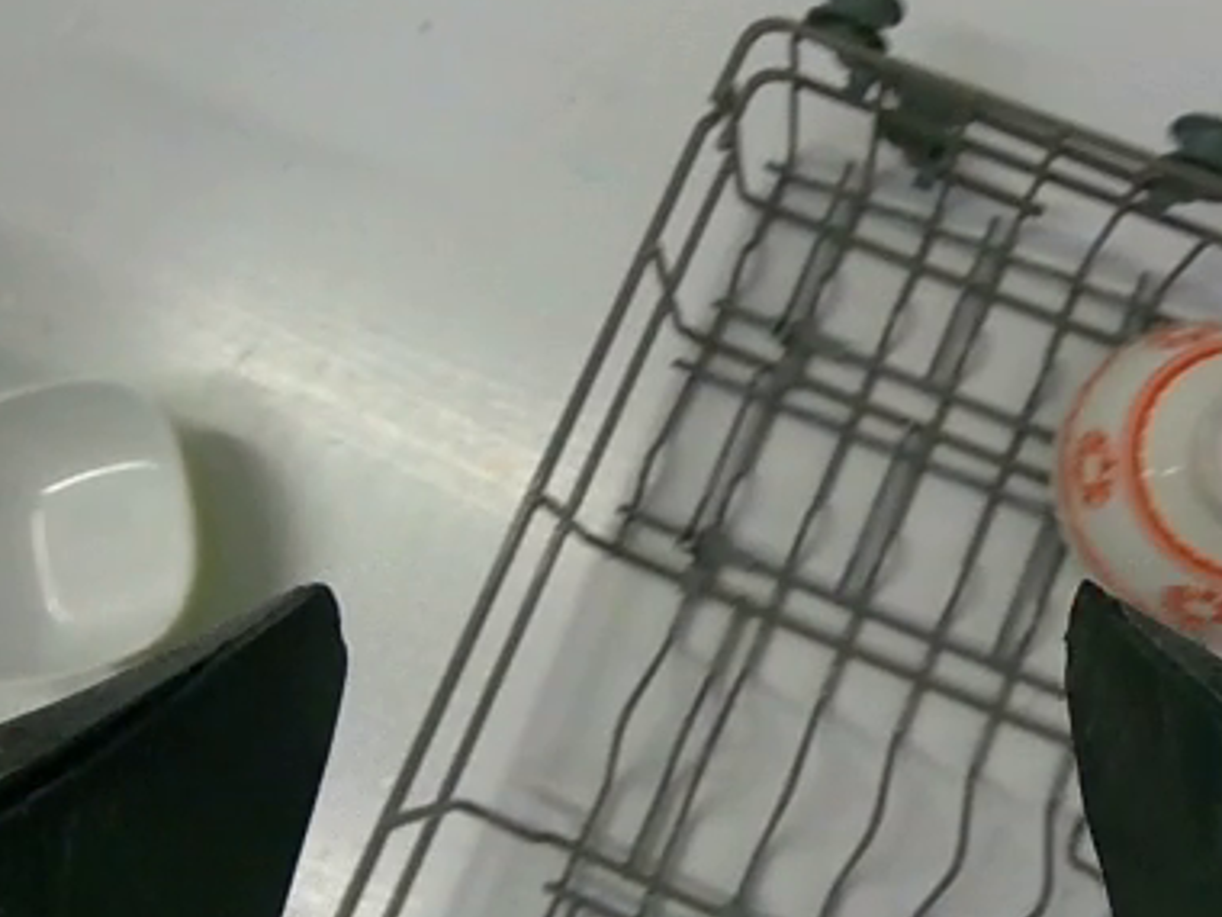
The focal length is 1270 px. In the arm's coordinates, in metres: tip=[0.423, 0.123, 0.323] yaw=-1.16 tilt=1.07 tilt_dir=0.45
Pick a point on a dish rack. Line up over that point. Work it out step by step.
Dish rack: pixel (847, 667)
Where the gripper would land: (786, 680)
Gap right in the image: about 0.021 m
Gap up in the image: about 0.004 m
Image right, in the arm's axes = (cos(yaw), sin(yaw)) = (cos(-1.16), sin(-1.16)) = (0.399, -0.917)
Image up, in the arm's axes = (-sin(yaw), cos(yaw)) = (0.917, 0.399)
Move = gap right * image right + gap up * image up = 0.021 * (0.399, -0.917) + 0.004 * (0.917, 0.399) = (0.012, -0.018) m
Target = tip + move = (0.423, 0.123) + (0.012, -0.018) = (0.435, 0.105) m
Distance to move = sqrt(0.012^2 + (-0.018)^2) = 0.022 m
Lined up before moving (within 0.02 m)? 0.022 >= 0.02, so no
